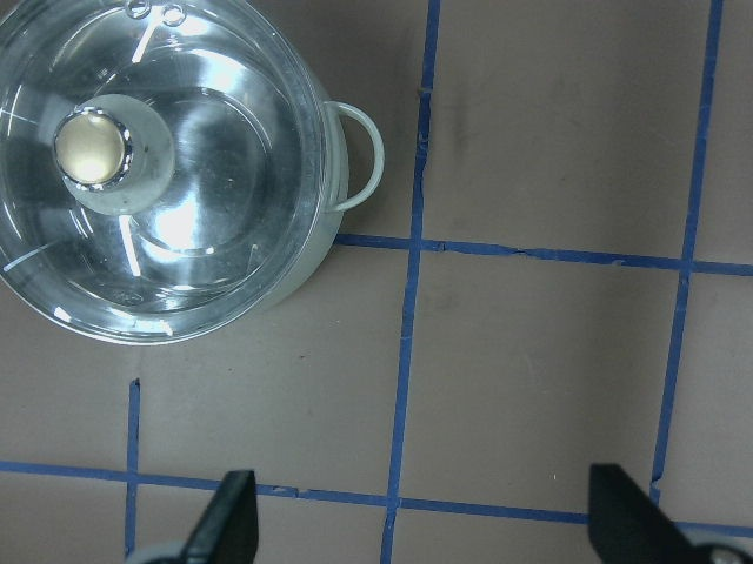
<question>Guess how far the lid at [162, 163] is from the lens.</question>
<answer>31.5 cm</answer>
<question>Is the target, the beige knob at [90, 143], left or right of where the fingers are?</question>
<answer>left</answer>
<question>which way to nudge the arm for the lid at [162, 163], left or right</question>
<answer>left</answer>
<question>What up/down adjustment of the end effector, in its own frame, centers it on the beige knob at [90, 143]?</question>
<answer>12.0 cm up</answer>
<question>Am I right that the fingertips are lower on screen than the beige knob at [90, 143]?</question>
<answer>yes</answer>
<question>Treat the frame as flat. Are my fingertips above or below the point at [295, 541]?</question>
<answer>above</answer>
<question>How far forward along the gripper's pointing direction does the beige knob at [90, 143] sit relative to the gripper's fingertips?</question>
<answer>14.1 cm</answer>
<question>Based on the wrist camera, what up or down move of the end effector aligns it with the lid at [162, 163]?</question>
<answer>11.2 cm up</answer>
